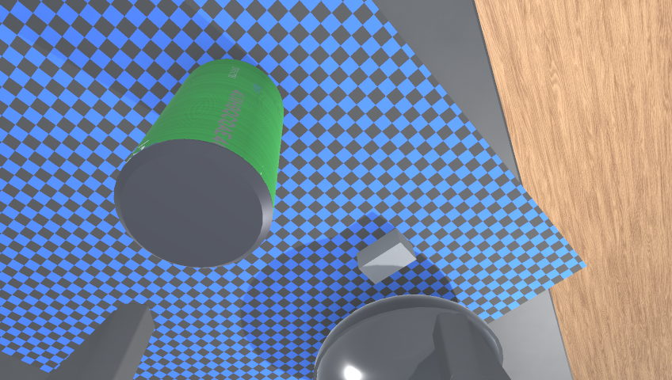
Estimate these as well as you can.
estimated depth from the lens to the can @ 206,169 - 175 mm
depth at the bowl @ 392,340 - 415 mm
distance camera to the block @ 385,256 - 340 mm
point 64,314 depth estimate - 378 mm
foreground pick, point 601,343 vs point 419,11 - point 419,11
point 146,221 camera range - 186 mm
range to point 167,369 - 423 mm
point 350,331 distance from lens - 400 mm
